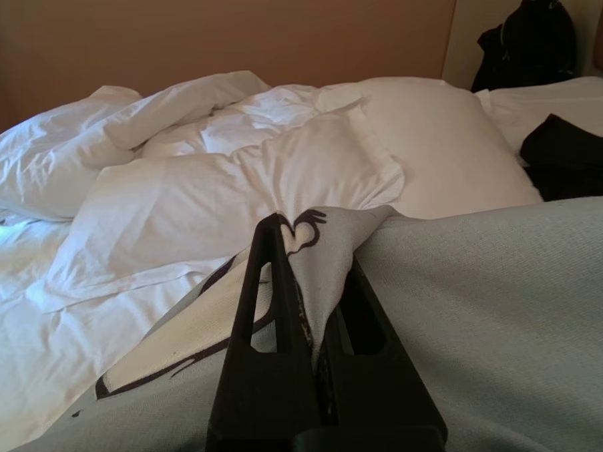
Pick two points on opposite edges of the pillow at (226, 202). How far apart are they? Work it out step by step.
Real span ≈ 73.8 cm
Opposite edges: (62, 243), (393, 161)
Span in pixels = √((393 − 62)² + (243 − 161)²) = 341 px
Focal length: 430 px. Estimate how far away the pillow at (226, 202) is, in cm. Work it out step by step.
Distance = focal length × real span ÷ span in pixels = 430 × 73.8 ÷ 341 = 93.1 cm
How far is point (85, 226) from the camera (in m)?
0.946
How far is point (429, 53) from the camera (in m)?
2.170
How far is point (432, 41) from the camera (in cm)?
213.9
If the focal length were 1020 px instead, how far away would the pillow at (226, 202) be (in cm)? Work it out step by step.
Distance = focal length × real span ÷ span in pixels = 1020 × 73.8 ÷ 341 = 220.8 cm
